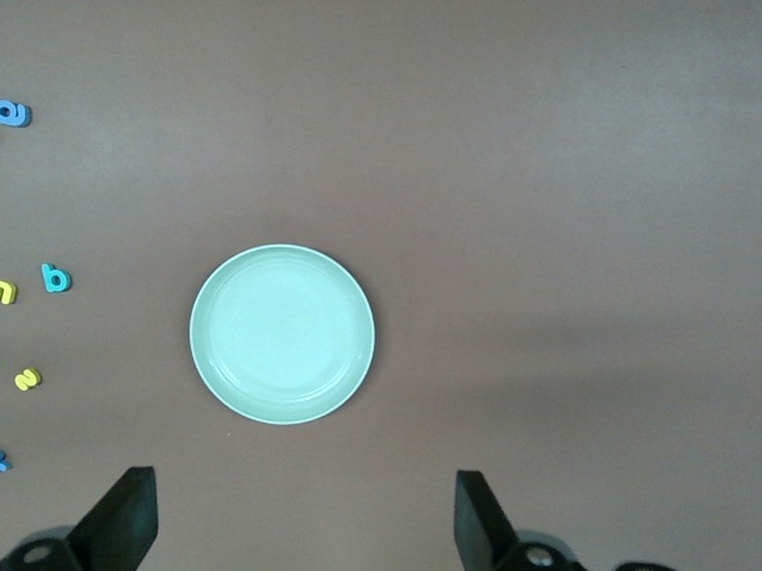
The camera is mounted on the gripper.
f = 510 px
<question>distance camera the blue plate at (280, 326)
Answer in inches. Tell me briefly.</question>
<answer>The blue plate at (280, 326) has a depth from the camera of 22.3 inches.</answer>
<question>Can you see if the blue plate at (280, 326) is left of the fingertips?</question>
<answer>yes</answer>
